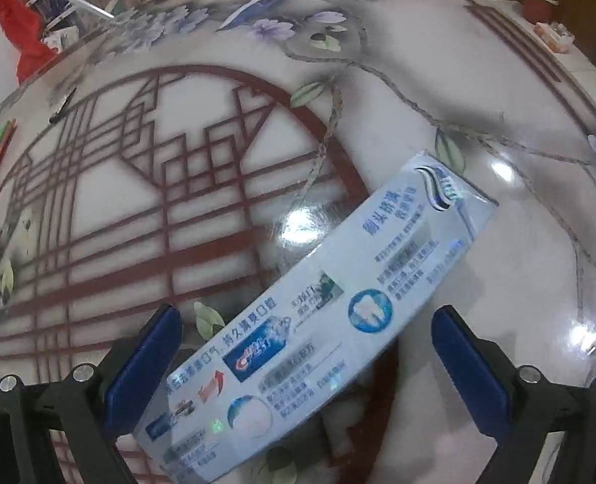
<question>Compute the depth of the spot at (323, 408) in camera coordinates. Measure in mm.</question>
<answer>about 122 mm</answer>
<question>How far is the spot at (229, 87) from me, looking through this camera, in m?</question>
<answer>about 0.202 m</answer>
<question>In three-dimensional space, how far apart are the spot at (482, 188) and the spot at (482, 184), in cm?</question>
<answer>about 0.3 cm</answer>
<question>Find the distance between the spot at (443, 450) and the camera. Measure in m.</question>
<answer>about 0.105 m</answer>
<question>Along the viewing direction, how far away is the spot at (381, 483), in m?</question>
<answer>about 0.104 m</answer>
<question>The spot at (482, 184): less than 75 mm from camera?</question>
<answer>no</answer>
